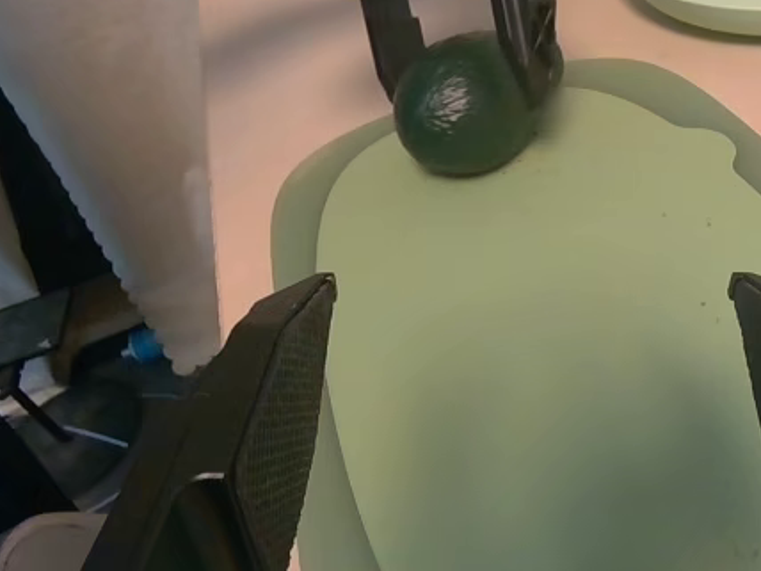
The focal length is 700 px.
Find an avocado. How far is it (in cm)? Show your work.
Pixel: (466, 120)
Opposite edges: (428, 49), (492, 170)
Size in pixels = √((492 − 428)² + (170 − 49)²) = 137 px
Physical size ≈ 6.1 cm
Distance from the camera = focal length × physical size / size in pixels = 700 × 6.1 / 137 = 31.2 cm
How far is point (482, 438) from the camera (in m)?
0.227
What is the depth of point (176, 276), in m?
1.186
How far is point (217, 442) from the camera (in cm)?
8.4
